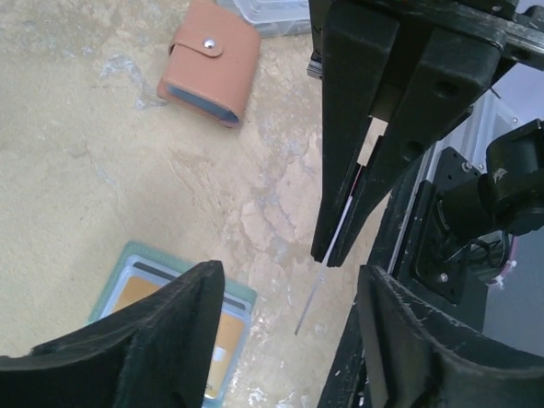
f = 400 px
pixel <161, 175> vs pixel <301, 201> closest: pixel <161, 175>
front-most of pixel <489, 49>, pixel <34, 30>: pixel <489, 49>
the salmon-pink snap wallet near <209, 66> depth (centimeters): 34.6
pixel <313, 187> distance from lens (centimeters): 38.9
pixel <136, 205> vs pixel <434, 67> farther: pixel <136, 205>
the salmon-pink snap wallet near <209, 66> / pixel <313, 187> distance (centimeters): 14.5
